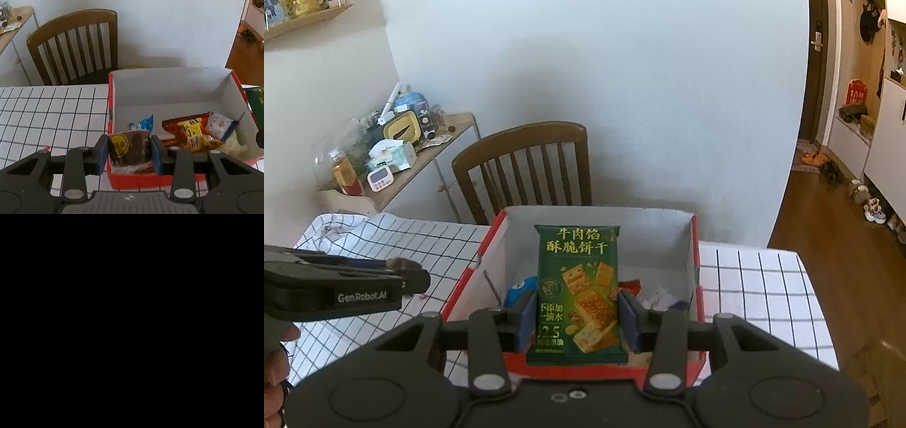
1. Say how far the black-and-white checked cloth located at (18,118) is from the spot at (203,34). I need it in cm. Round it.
112 cm
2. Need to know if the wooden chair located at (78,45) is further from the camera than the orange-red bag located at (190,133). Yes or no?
yes
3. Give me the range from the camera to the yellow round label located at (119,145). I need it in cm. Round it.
14 cm
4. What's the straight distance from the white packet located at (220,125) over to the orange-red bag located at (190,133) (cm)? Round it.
9 cm
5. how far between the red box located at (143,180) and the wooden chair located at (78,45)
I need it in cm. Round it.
81 cm
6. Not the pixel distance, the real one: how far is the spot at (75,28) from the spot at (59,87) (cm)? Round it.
46 cm
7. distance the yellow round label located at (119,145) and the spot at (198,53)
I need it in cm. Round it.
124 cm
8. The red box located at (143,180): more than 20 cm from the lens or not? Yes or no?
yes
